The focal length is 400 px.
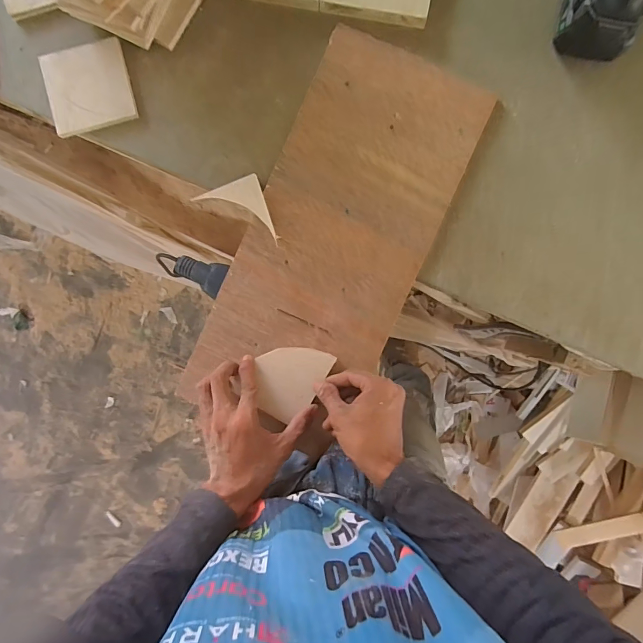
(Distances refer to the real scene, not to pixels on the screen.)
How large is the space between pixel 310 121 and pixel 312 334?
0.846ft

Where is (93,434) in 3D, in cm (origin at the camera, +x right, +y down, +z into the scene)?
(-73.4, 36.4, 128.9)

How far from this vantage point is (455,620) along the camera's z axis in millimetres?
263

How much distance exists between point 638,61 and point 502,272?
296 mm

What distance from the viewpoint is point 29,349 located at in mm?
1251

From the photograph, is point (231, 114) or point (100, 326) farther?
point (100, 326)

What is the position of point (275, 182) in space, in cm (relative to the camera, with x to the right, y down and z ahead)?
(-5.6, -17.0, 48.7)

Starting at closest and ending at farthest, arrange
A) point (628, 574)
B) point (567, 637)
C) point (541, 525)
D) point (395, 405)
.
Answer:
point (567, 637) → point (395, 405) → point (628, 574) → point (541, 525)

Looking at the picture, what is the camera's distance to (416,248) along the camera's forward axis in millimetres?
485

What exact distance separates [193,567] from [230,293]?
289 millimetres

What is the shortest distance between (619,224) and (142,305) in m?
1.220

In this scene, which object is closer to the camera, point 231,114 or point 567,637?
point 567,637

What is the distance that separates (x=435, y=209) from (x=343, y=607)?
1.356ft

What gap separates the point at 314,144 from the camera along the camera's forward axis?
48.2 centimetres

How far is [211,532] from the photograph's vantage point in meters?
0.387

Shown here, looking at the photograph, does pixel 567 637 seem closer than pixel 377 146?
Yes

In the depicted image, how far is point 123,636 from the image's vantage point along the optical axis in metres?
0.324

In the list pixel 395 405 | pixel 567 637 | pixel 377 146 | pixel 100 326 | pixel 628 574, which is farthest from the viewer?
pixel 100 326

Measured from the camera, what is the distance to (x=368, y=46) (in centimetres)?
47.8

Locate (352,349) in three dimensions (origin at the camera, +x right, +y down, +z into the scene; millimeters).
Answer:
(38, 34, 484)

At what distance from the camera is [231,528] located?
0.397m

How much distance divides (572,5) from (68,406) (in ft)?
5.012

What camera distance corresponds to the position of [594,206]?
0.492 m
